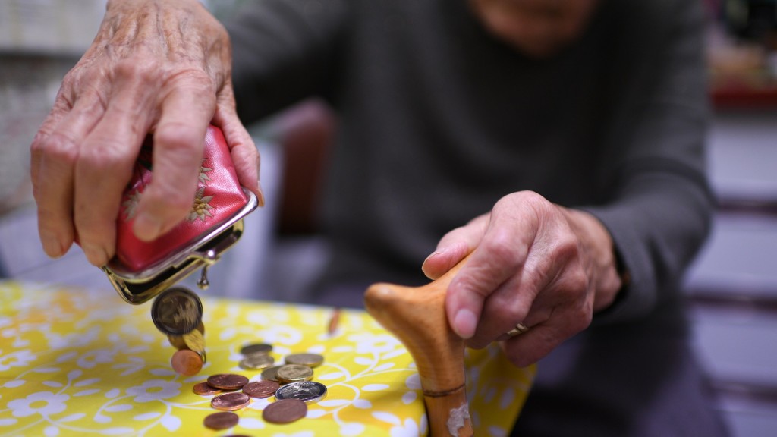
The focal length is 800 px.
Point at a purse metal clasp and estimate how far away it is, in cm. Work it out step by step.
Position in the image: (180, 259)
Edge pixels: (119, 293), (257, 204)
Apparent span = sqrt((257 - 119)**2 + (293 - 204)**2) = 164 px
True span ~ 7.6 cm
Depth = focal length * true span / apparent span = 800 * 7.6 / 164 = 37.1 cm
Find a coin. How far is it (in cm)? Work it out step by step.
Position in the image: (176, 311)
Edge pixels: (151, 317), (201, 305)
Apparent span = sqrt((201 - 151)**2 + (317 - 305)**2) = 51 px
True span ~ 2.6 cm
Depth = focal length * true span / apparent span = 800 * 2.6 / 51 = 40.8 cm
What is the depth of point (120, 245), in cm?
35.6
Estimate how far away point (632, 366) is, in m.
0.538
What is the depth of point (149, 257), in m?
0.353
